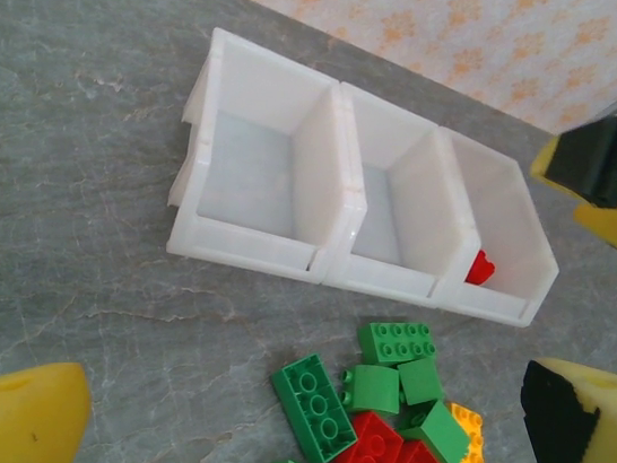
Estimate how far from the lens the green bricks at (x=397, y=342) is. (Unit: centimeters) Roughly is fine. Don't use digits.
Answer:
thirty-seven centimetres
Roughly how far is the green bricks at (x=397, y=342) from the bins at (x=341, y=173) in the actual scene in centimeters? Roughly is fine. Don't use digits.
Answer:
fifteen centimetres
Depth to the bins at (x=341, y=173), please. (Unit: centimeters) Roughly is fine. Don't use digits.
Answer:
thirty-four centimetres
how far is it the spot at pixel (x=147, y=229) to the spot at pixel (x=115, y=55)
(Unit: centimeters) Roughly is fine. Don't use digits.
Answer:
eighteen centimetres
